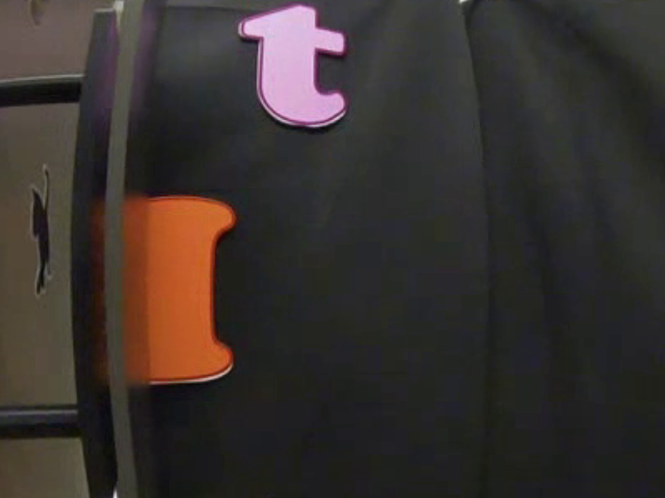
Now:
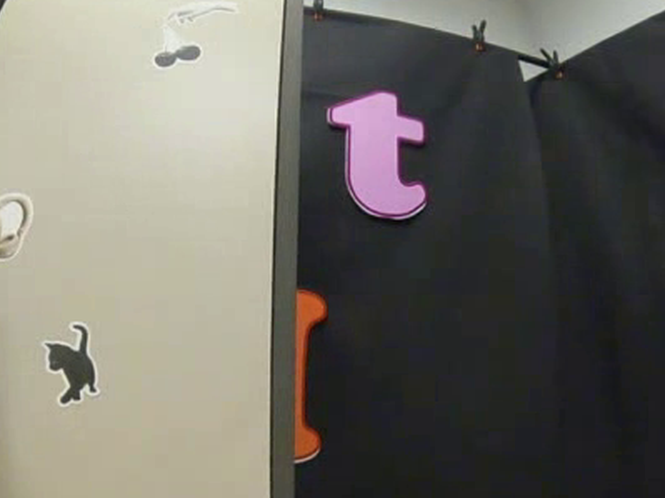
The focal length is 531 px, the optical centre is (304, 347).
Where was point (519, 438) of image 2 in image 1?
[449, 364]
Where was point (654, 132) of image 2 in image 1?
[597, 42]
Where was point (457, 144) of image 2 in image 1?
[381, 55]
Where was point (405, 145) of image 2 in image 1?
[323, 56]
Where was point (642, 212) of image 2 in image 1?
[583, 122]
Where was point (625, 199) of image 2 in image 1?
[565, 109]
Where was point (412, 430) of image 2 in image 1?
[327, 353]
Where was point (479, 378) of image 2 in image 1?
[401, 298]
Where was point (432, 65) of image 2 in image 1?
out of view
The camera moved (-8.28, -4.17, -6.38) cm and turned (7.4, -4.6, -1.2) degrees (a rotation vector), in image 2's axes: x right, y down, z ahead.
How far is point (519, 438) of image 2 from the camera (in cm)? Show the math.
In image 1: (449, 364)
Lens distortion: too large to triangulate
Depth ≈ 94.0 cm
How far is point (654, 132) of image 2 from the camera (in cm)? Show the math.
In image 1: (597, 42)
Lens distortion: too large to triangulate
Depth ≈ 76.1 cm
